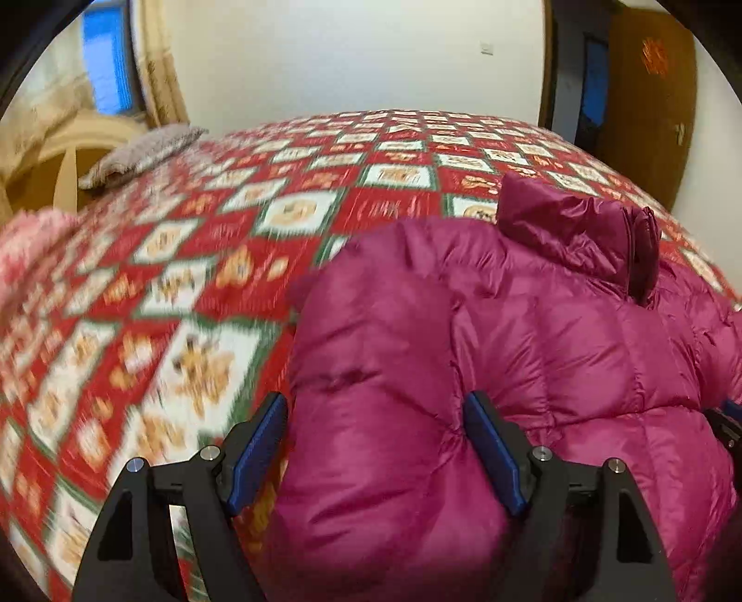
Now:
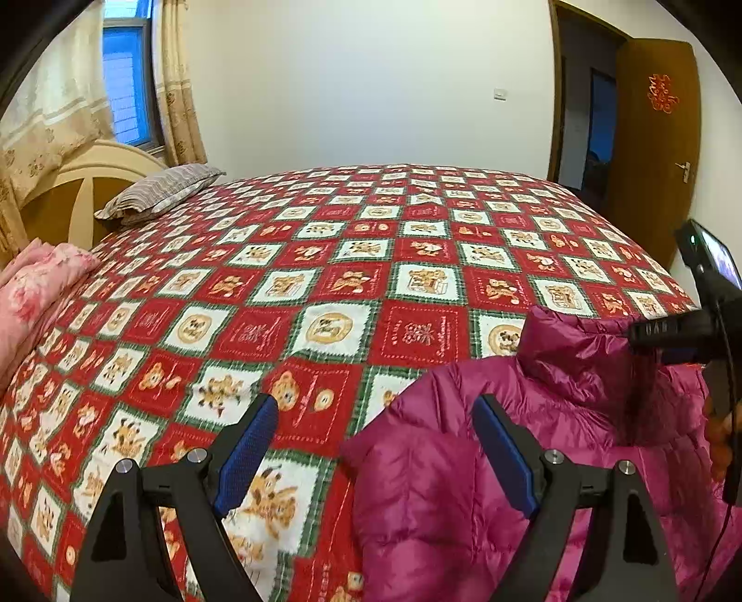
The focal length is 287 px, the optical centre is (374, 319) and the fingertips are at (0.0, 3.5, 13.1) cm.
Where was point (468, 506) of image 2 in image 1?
[444, 364]
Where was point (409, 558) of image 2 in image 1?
[362, 413]
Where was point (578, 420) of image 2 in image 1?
[578, 284]
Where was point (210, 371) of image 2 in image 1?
[171, 270]
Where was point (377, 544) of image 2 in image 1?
[318, 391]
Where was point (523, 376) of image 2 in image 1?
[504, 237]
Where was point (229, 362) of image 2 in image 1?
[191, 259]
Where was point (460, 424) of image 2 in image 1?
[430, 269]
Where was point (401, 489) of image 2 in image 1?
[356, 318]
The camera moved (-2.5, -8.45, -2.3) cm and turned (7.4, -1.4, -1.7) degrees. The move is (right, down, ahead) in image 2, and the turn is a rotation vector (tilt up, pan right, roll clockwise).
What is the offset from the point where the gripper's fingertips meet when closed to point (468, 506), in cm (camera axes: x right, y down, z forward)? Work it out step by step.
Match in image 1: (444, 364)
Lens distortion: too large to triangulate
Depth: about 13.7 cm
Right of the camera: about 5.5 cm
Down from the camera: about 11.1 cm
Offset = (right, down, depth) - fingertips = (5.5, 11.1, 13.7) - (0.0, 3.5, 13.1) = (5.5, 7.6, 0.6) cm
Would closing now pinch that exact spot? no
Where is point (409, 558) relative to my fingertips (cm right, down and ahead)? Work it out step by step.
Match in image 1: (362, 413)
Lens distortion: too large to triangulate
Depth: about 11.3 cm
Right of the camera: about 1.8 cm
Down from the camera: about 12.8 cm
Offset = (right, down, depth) - fingertips = (1.8, 12.8, 11.3) - (0.0, 3.5, 13.1) = (1.8, 9.3, -1.8) cm
Would closing now pinch that exact spot? no
